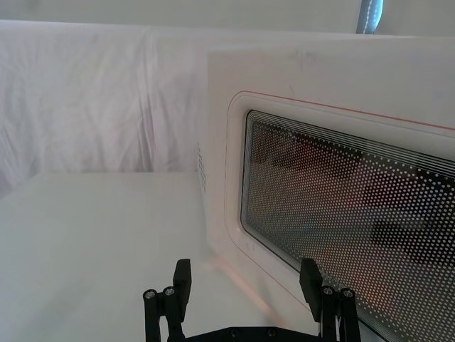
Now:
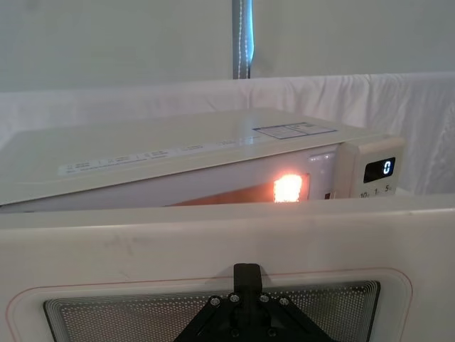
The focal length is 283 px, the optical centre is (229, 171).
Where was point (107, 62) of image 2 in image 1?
[246, 19]
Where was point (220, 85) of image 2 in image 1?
[352, 37]
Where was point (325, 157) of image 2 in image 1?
out of view
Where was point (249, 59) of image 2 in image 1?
[375, 24]
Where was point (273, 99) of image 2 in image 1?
hidden
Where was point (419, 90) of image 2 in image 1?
out of view
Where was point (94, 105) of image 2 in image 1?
[246, 42]
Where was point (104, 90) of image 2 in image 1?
[254, 31]
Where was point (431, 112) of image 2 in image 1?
out of view
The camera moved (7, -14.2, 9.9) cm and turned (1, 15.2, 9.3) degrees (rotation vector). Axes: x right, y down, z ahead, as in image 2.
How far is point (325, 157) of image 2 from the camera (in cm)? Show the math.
Match in image 1: out of view, so can't triangulate
Depth by eye ≈ 31.4 cm
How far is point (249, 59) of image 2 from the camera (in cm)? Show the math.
Match in image 1: (375, 24)
Lens distortion: small
With the camera's turn undone = (375, 24) rotated by (-1, -15.2, -9.3) degrees = (267, 28)
Shift in y = 28 − 59 = -31 px
Pixels from centre = 28 − 171 = -143 px
Depth = (focal length × move down − pixels from centre × move ahead) / shift = (283 × (-14.2) − (-143) × 9.9) / (-31) = (-4018.6 − (-1415.7)) / (-31) = -2602.9 / (-31) = 84.0 cm
